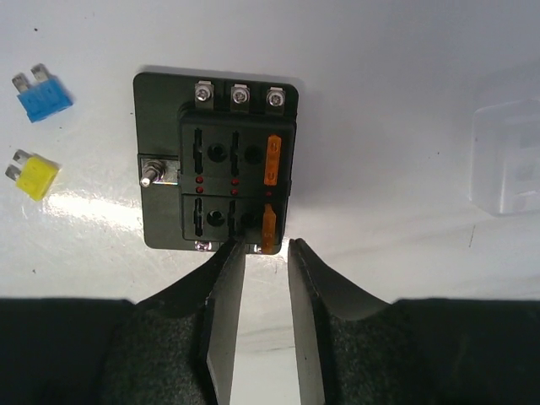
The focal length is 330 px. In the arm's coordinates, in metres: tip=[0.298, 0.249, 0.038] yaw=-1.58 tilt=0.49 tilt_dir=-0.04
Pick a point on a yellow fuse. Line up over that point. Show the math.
Yellow fuse: at (35, 179)
Spot straight below the gripper: (259, 241)
Gap right in the image ≈ -0.105 m
Gap up in the image ≈ 0.026 m
Image right, in the arm's axes = (cos(yaw), sin(yaw)) = (cos(-1.58), sin(-1.58)) = (-0.009, -1.000)
Image up, in the arm's axes = (-sin(yaw), cos(yaw)) = (1.000, -0.009)
Move = gap right × image right + gap up × image up = -0.105 × (-0.009, -1.000) + 0.026 × (1.000, -0.009) = (0.027, 0.105) m
New position = tip + move = (0.298, 0.249) + (0.027, 0.105) = (0.325, 0.354) m
Length of the move = √(0.027² + 0.105²) = 0.108 m
Lined up to begin with (within 0.02 m)? 0.108 ≥ 0.02, so no
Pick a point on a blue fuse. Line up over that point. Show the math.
Blue fuse: at (44, 99)
Spot straight below the gripper: (259, 241)
Gap right in the image ≈ -0.092 m
Gap up in the image ≈ 0.062 m
Image right, in the arm's axes = (cos(yaw), sin(yaw)) = (cos(-1.58), sin(-1.58)) = (-0.009, -1.000)
Image up, in the arm's axes = (-sin(yaw), cos(yaw)) = (1.000, -0.009)
Move = gap right × image right + gap up × image up = -0.092 × (-0.009, -1.000) + 0.062 × (1.000, -0.009) = (0.063, 0.091) m
New position = tip + move = (0.298, 0.249) + (0.063, 0.091) = (0.361, 0.340) m
Length of the move = √(0.063² + 0.091²) = 0.111 m
Lined up to begin with (within 0.02 m)? 0.111 ≥ 0.02, so no
